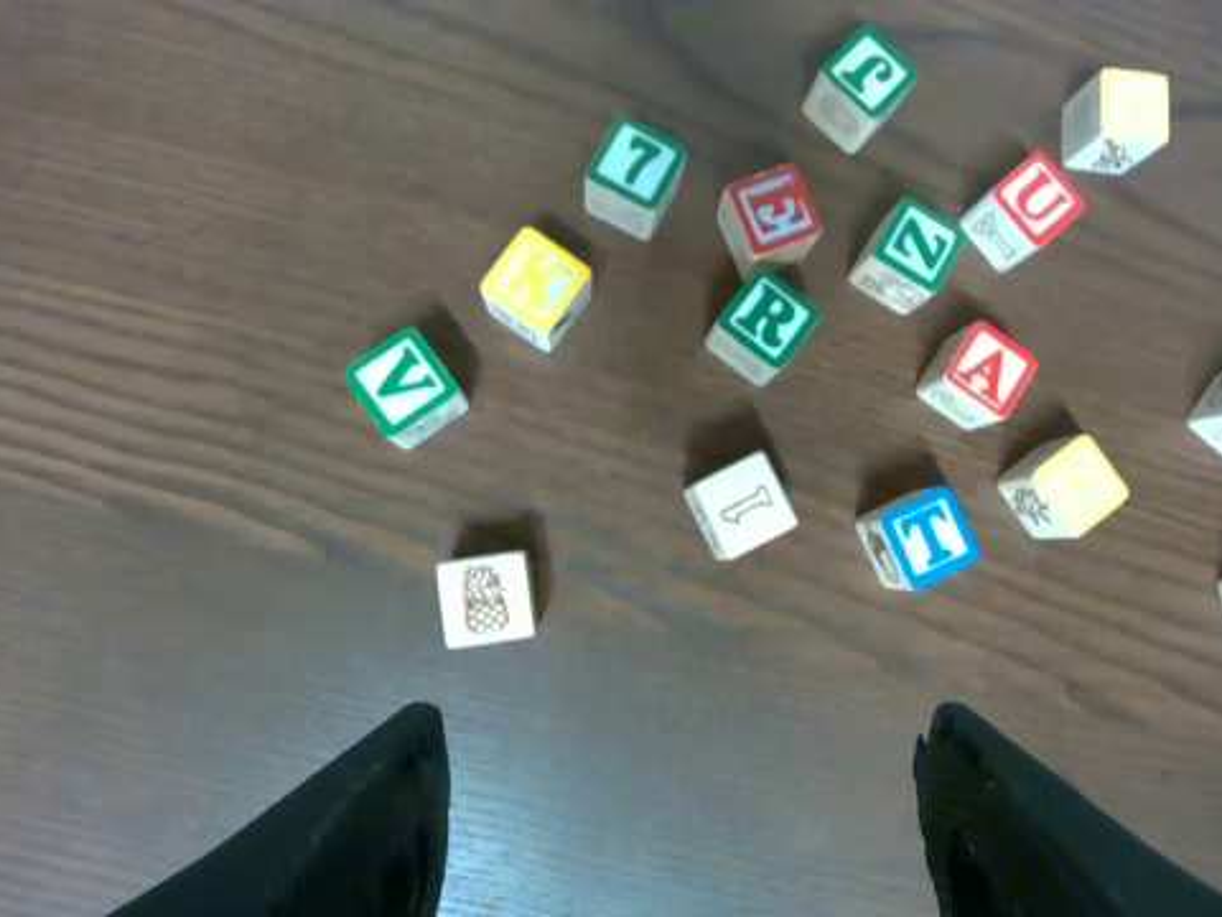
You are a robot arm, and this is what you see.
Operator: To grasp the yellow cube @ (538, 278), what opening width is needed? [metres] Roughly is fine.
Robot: 0.03
